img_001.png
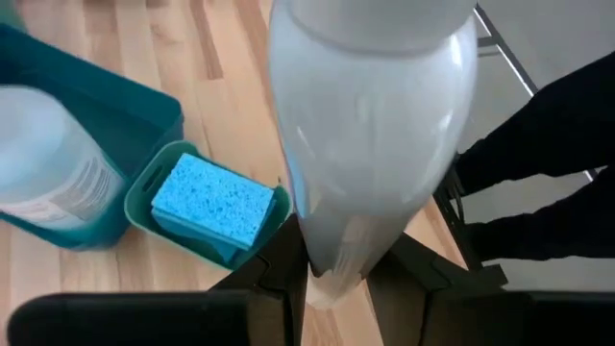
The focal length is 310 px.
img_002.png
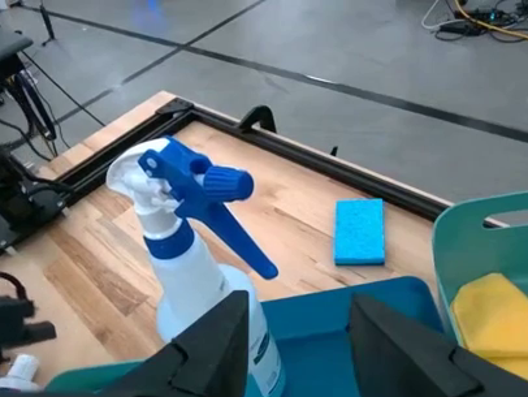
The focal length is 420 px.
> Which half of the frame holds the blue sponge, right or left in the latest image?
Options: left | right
right
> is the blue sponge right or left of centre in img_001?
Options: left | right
left
